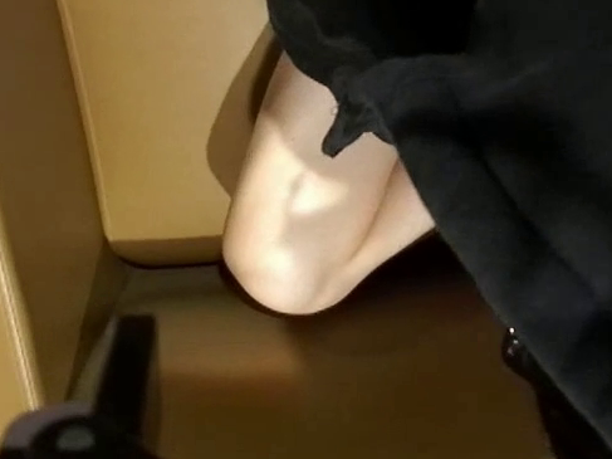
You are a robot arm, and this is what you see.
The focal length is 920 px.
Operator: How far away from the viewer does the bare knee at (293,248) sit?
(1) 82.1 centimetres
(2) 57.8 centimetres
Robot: 1
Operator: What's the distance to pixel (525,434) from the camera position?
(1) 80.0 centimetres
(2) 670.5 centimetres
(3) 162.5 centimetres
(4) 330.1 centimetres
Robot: 1
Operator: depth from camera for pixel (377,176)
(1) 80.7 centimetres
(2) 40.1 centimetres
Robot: 1
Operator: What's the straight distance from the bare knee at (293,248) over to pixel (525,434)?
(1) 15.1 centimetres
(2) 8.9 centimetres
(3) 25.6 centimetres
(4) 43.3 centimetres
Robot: 3
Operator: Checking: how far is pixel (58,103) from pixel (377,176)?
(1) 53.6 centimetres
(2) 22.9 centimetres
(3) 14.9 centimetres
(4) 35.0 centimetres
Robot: 4
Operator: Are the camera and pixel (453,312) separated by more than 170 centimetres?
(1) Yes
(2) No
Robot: 2
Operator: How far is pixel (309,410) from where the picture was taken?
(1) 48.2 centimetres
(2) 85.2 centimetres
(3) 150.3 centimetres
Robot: 2
